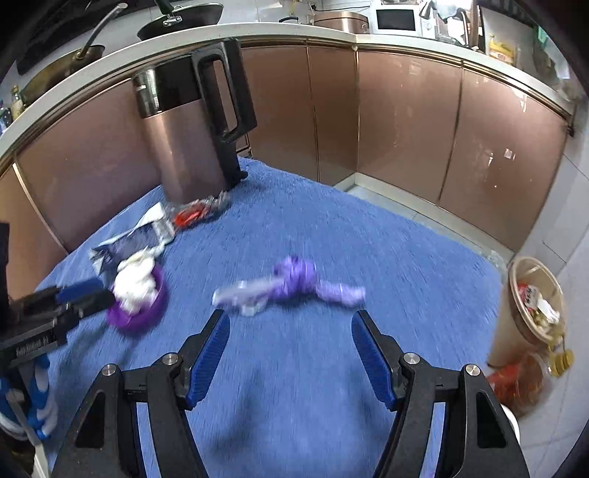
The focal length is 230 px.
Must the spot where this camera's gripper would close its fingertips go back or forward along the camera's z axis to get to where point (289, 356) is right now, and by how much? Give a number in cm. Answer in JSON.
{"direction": "forward", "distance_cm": 3.4}

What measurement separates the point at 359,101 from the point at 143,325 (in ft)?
3.512

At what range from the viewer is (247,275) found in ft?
0.735

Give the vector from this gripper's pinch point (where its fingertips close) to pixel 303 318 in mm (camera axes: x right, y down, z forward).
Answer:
(10, 16, 56)

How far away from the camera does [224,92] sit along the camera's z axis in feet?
0.823

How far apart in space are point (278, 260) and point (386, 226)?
0.441 feet

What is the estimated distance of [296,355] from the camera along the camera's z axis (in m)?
0.163

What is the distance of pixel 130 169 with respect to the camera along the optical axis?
1.276ft

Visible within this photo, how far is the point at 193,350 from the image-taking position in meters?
0.076

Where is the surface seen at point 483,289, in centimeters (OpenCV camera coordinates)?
(20.2, 3.5, 17.2)

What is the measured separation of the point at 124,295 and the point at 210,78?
11.42 inches

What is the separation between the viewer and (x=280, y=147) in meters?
0.684

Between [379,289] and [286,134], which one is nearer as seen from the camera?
[379,289]

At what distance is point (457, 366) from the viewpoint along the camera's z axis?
130mm

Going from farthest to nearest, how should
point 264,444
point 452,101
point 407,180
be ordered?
point 407,180, point 452,101, point 264,444

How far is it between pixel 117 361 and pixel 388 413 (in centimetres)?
24.9

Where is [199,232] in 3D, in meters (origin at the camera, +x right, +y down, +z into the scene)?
(-0.120, -0.030, 0.280)

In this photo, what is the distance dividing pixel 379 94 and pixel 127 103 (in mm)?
894

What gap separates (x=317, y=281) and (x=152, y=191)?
40.1cm

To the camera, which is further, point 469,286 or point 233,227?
point 233,227

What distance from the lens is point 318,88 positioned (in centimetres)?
64.1

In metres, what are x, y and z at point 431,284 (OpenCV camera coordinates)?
(0.137, 0.028, 0.189)

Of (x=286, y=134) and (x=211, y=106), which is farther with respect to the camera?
(x=286, y=134)

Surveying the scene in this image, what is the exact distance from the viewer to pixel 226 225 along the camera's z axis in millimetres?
283

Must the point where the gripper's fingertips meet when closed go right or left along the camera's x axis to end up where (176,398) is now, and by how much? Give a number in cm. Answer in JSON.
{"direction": "left", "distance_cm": 3.6}

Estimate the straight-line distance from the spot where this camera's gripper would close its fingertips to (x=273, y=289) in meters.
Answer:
0.059

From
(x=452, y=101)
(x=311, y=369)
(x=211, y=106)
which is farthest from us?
(x=452, y=101)
